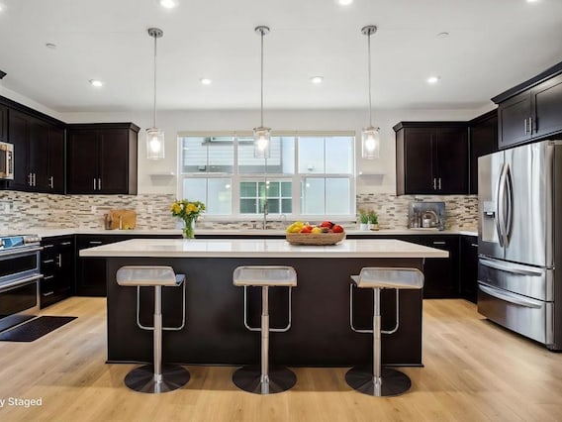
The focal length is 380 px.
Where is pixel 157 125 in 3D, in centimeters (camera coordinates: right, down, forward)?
(-188, -131, 577)

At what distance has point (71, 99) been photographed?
16.5 feet

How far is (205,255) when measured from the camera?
8.28 feet

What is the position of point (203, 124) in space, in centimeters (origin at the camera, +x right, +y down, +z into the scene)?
(-117, -131, 571)

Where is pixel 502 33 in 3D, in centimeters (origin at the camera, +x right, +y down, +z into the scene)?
(187, -150, 329)

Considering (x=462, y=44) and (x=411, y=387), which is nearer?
(x=411, y=387)

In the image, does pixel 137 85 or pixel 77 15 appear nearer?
pixel 77 15

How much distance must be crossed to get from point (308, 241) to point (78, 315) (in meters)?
2.92

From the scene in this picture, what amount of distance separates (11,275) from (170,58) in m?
2.69

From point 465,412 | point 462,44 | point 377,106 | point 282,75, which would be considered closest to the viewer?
point 465,412

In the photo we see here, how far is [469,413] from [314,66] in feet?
10.8

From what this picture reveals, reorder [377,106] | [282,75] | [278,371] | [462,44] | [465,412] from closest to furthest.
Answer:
1. [465,412]
2. [278,371]
3. [462,44]
4. [282,75]
5. [377,106]

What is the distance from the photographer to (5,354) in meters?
3.03

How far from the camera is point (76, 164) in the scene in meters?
5.41

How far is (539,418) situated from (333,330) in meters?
1.27

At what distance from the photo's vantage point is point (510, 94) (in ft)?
13.4

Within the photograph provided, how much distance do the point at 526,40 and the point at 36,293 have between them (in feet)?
17.9

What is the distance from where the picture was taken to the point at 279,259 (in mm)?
2851

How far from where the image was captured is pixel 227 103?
208 inches

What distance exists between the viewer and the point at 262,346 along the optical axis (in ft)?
8.23

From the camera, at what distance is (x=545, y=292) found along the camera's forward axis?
329 centimetres

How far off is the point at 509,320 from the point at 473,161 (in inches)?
97.0

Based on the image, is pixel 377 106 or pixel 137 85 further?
pixel 377 106
